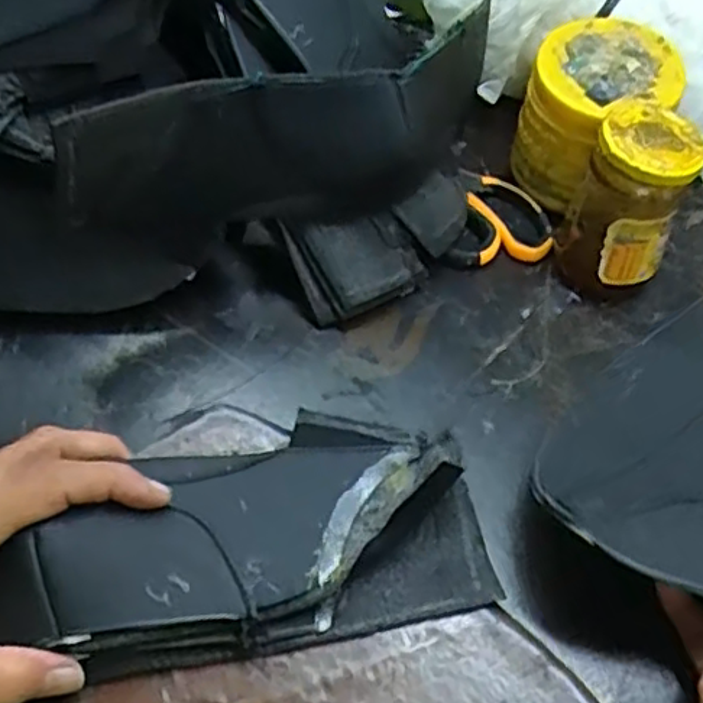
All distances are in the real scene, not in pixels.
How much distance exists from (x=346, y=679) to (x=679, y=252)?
34.7 centimetres

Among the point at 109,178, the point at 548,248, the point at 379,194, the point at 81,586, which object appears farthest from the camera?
the point at 548,248

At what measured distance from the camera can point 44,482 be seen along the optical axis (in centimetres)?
33.4

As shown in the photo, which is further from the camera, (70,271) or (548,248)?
(548,248)

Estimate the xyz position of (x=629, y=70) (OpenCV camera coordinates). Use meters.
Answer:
(0.166, -0.168, 0.476)

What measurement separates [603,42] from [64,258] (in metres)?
0.347

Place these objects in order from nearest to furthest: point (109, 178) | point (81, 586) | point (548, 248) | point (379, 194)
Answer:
point (81, 586) < point (109, 178) < point (379, 194) < point (548, 248)

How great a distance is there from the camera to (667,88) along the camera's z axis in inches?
18.65

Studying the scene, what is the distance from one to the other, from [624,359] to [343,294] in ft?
0.550

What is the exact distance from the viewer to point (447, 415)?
446mm

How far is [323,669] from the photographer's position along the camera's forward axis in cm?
34.5

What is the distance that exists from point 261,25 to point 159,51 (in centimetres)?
6.0

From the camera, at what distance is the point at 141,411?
1.463ft

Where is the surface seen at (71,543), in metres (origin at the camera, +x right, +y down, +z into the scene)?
(-0.114, 0.078, 0.335)

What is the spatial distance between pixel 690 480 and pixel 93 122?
0.334 meters

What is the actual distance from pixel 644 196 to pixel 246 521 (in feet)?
0.895

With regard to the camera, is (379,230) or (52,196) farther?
(379,230)

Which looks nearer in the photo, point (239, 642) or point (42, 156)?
point (239, 642)

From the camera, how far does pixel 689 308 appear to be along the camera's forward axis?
498 mm

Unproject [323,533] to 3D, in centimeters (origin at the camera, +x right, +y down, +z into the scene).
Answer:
(-1.2, 8.1, 36.5)

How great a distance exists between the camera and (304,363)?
0.465 meters

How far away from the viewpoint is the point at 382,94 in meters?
0.424

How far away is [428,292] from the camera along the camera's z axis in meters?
0.493
